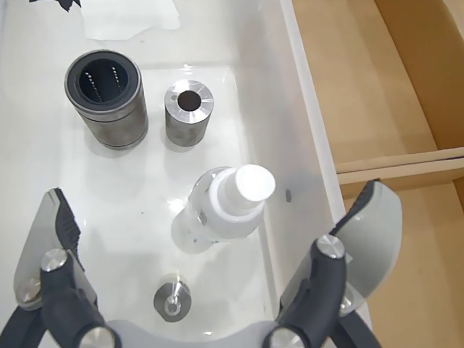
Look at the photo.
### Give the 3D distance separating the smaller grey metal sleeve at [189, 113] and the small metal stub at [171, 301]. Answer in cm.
about 13.2 cm

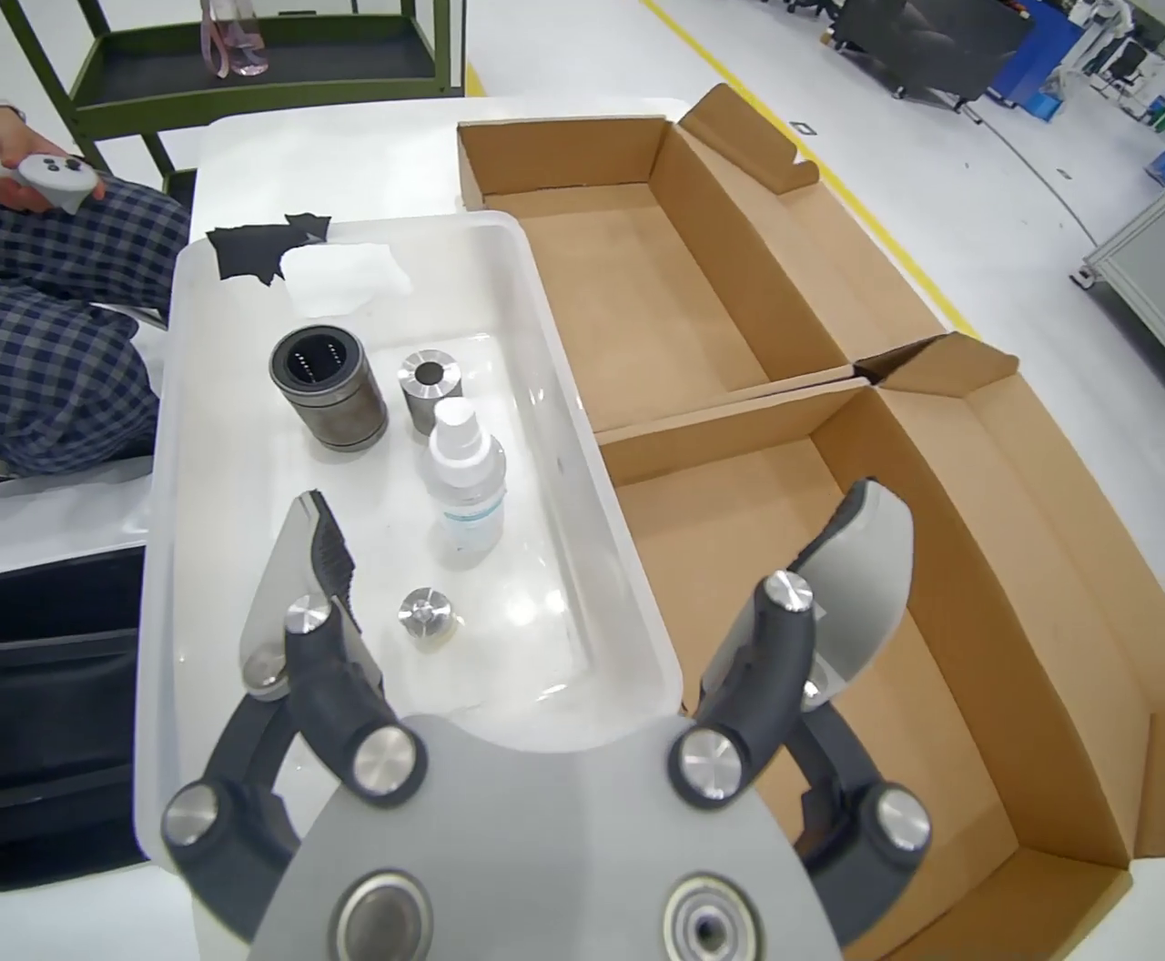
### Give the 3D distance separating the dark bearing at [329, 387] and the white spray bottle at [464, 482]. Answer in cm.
about 11.1 cm

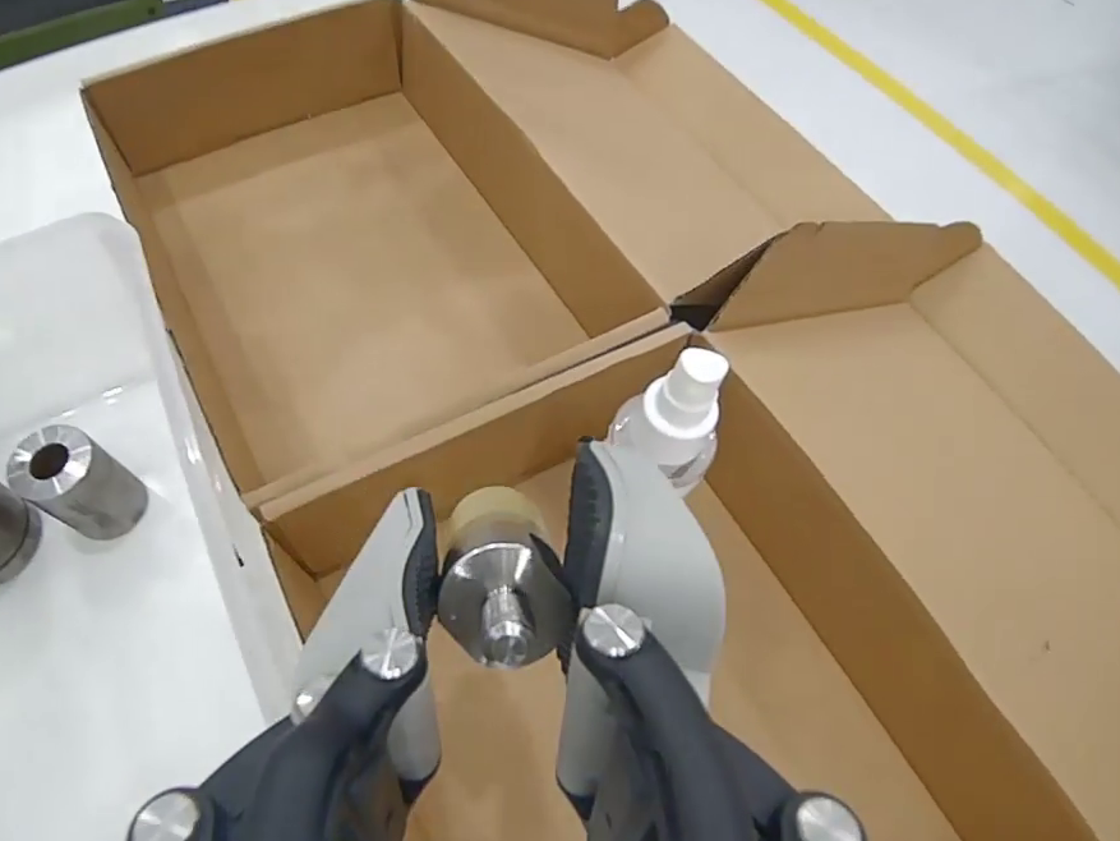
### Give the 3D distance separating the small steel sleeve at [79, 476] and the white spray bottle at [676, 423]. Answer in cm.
about 25.3 cm

